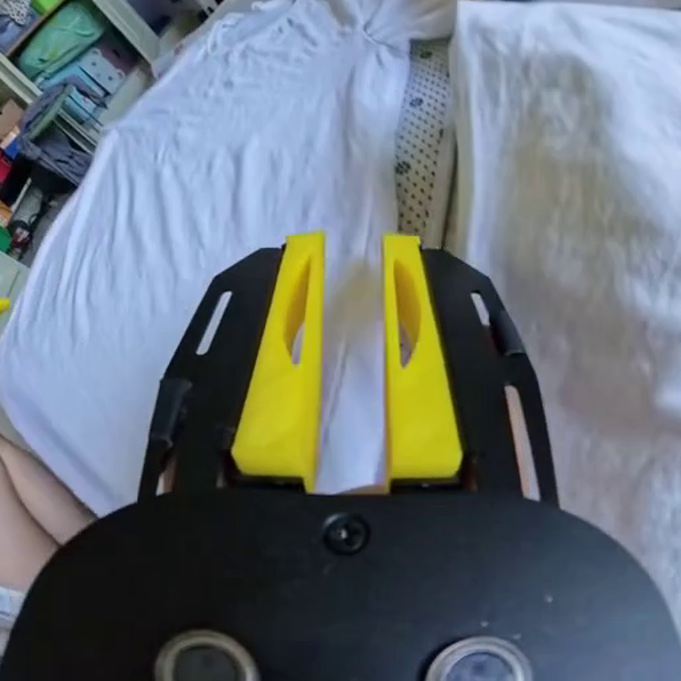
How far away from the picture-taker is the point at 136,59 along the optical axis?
2666mm

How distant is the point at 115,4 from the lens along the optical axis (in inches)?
80.87

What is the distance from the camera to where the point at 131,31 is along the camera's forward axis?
89.39 inches

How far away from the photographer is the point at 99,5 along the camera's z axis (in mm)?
1945

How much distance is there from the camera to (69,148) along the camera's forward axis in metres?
2.167

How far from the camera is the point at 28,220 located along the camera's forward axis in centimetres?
277.5

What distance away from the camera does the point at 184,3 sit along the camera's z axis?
270.1cm

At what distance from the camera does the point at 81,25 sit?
2.031m
